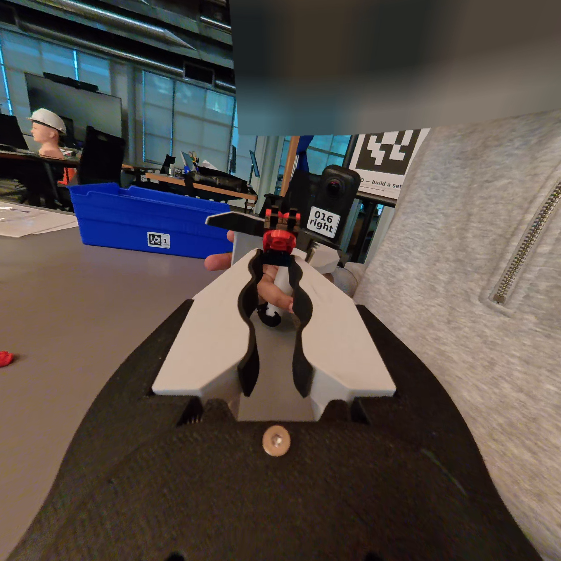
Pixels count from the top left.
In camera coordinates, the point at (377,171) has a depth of 71.4 cm.
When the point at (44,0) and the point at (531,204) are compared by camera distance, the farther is the point at (44,0).
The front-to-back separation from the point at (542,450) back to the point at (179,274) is 29.0 cm.
